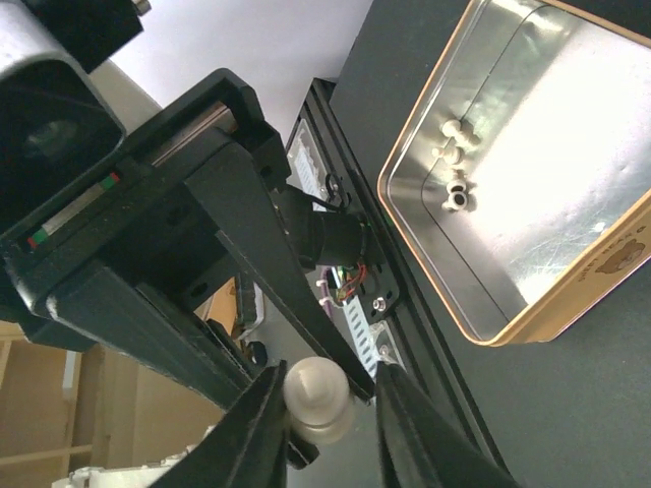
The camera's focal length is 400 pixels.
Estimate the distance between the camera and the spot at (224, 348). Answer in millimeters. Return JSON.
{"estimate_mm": 138}
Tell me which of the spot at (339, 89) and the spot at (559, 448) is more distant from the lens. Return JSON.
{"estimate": "spot at (339, 89)"}
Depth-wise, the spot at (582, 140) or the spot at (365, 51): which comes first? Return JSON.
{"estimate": "spot at (582, 140)"}
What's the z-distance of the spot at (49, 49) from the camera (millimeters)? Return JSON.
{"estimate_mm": 63}
